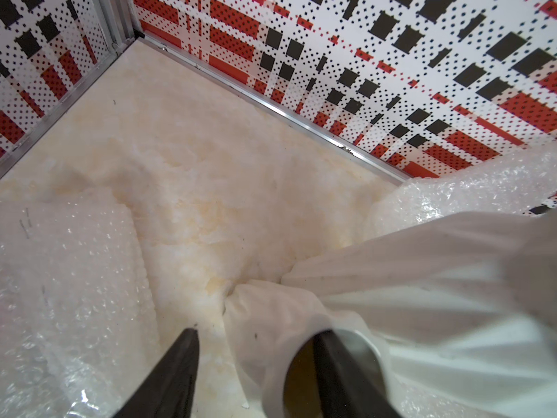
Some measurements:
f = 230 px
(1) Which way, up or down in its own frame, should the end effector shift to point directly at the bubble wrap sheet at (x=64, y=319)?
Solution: Down.
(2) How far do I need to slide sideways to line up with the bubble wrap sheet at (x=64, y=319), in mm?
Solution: 120 millimetres left.
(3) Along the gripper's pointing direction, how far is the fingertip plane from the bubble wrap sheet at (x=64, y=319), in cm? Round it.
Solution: 4 centimetres.
